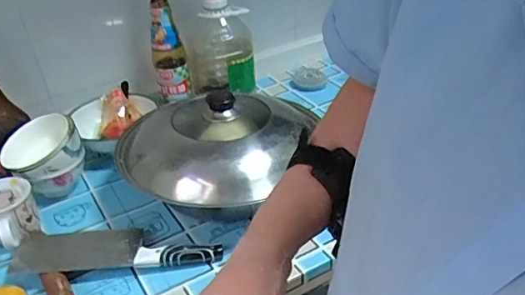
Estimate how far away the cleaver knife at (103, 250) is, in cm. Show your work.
Edge pixels: (13, 253), (222, 245)
Physical span across the view ≈ 31.3 cm
Span in pixels = √((222 − 13)² + (253 − 245)²) = 209 px
Focal length ≈ 500 px
Distance from the camera = focal length × physical span ÷ span in pixels = 500 × 31.3 ÷ 209 = 74.9 cm
